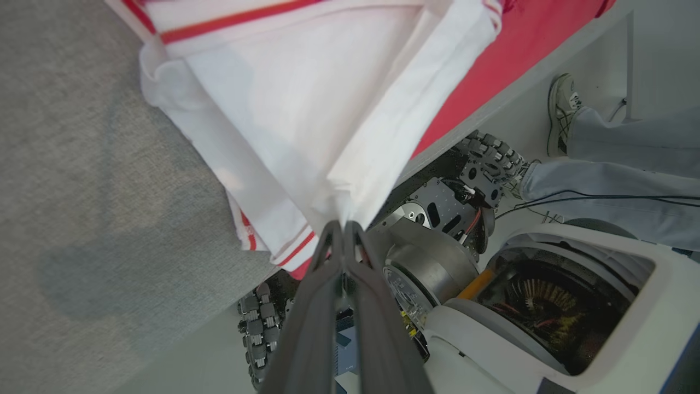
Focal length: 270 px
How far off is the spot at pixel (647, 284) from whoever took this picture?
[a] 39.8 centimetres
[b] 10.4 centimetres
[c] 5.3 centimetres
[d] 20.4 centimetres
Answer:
d
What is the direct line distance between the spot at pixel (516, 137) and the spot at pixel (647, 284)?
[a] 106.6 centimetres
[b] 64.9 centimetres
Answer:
b
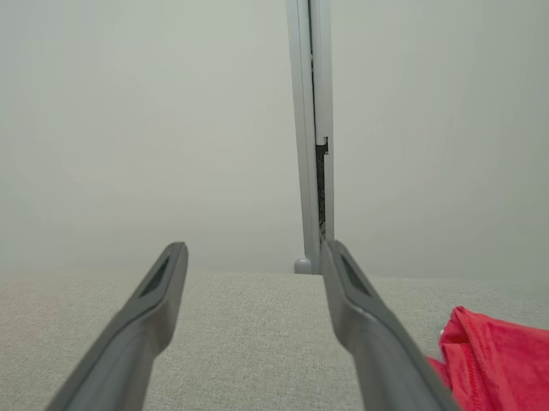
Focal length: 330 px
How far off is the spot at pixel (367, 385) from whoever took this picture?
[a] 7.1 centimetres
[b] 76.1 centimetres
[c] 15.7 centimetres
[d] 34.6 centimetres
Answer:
a
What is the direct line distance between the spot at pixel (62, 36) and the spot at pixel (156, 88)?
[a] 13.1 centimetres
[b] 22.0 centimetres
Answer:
b
